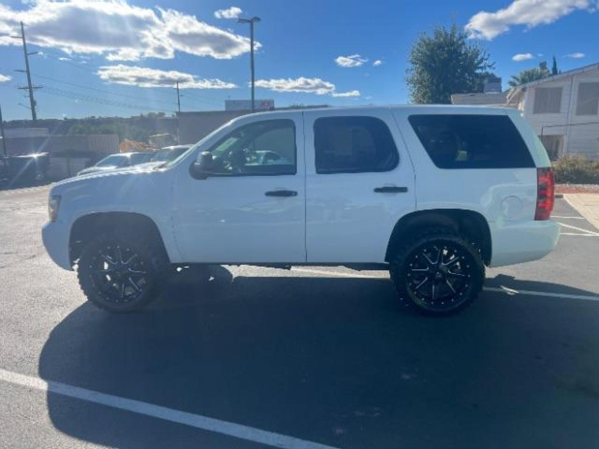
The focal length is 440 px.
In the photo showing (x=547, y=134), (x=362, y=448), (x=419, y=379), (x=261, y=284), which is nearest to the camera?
(x=362, y=448)

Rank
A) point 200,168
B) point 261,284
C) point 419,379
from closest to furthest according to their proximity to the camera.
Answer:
point 419,379 < point 200,168 < point 261,284

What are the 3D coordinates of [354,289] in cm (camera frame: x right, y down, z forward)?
(67, 80, 534)

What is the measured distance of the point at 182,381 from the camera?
3301mm

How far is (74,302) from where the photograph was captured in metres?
5.02

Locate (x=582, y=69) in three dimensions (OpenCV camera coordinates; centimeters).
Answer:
(1458, -797, 2252)

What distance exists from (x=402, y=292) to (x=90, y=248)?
3174mm

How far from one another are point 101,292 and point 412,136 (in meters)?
3.50

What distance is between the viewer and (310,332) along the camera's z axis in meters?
4.10

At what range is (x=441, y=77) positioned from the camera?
38312mm

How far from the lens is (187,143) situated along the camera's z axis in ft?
119

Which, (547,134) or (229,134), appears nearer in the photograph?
(229,134)

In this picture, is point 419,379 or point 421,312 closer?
point 419,379

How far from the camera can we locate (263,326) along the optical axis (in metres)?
4.25

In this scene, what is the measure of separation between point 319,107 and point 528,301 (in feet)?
10.3

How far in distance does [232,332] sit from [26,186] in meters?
21.9

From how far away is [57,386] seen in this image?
10.7ft

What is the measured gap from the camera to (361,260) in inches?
170

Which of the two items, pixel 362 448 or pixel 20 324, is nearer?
pixel 362 448

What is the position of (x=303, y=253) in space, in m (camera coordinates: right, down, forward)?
(0.04, 0.28, 4.30)

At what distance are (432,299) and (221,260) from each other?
2150 mm

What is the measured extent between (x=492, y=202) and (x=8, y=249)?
7.72 metres

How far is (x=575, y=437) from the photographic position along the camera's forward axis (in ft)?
8.61
